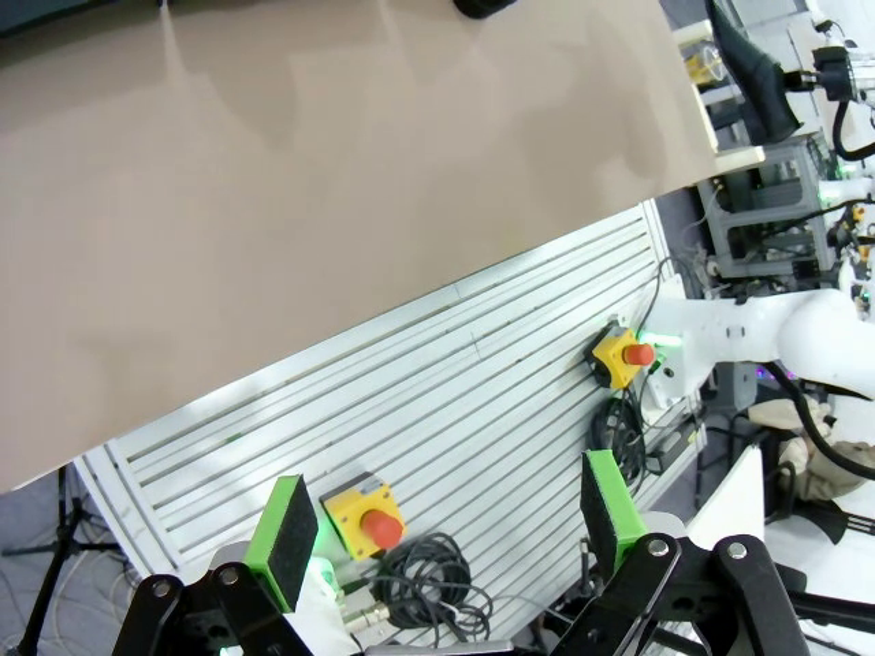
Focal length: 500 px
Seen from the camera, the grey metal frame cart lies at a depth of 213.4 cm.
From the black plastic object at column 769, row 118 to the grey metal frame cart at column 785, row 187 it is 208.1 cm.
